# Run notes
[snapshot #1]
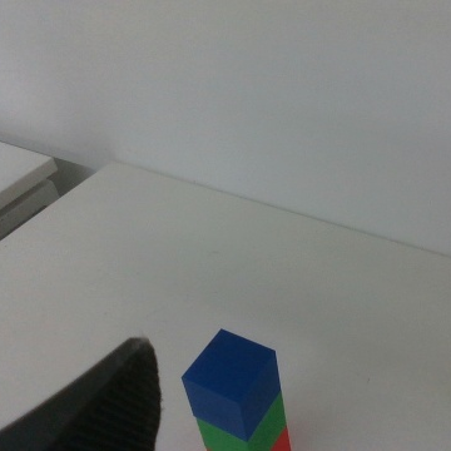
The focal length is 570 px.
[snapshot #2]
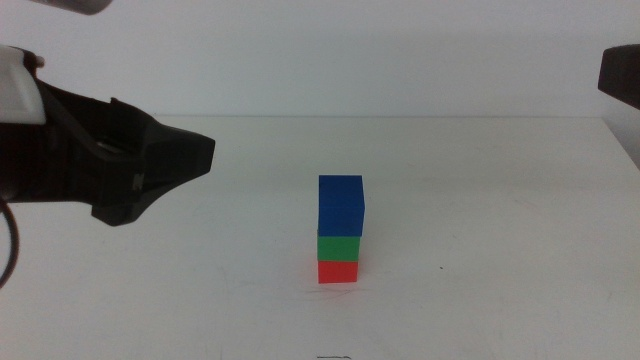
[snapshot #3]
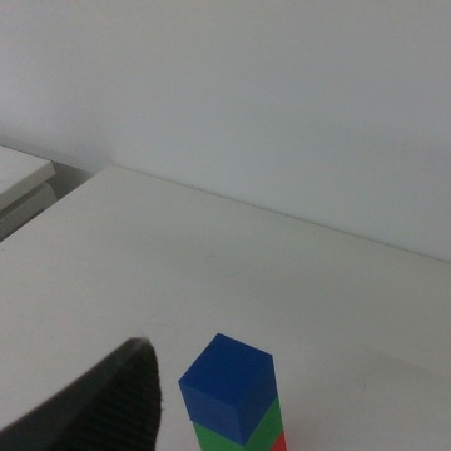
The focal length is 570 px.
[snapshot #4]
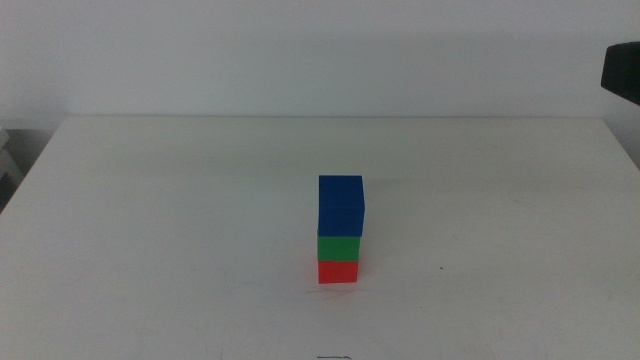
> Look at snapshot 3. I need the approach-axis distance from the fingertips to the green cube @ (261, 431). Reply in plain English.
23.8 centimetres ahead.
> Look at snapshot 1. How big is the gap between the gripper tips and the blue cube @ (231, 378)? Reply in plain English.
28.5 centimetres, roughly.
